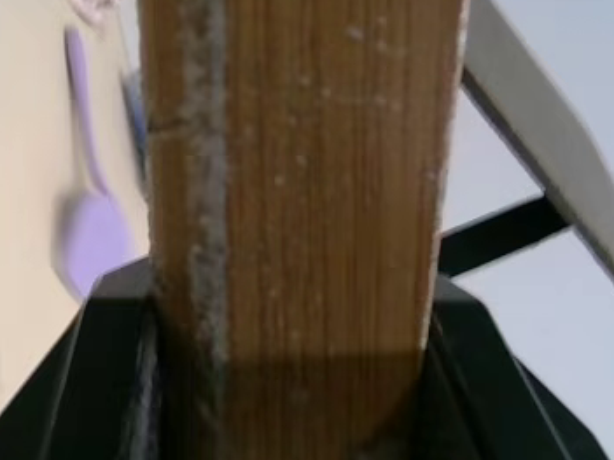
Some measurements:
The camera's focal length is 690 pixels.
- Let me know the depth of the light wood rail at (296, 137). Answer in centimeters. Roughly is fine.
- 6 centimeters
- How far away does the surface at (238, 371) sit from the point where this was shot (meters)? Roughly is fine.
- 0.07 meters
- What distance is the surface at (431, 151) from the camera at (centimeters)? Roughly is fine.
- 7 centimeters
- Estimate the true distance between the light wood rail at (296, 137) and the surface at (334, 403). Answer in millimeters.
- 28 millimeters
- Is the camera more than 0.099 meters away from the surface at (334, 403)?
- no
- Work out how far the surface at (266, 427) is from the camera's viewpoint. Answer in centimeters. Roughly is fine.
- 7 centimeters
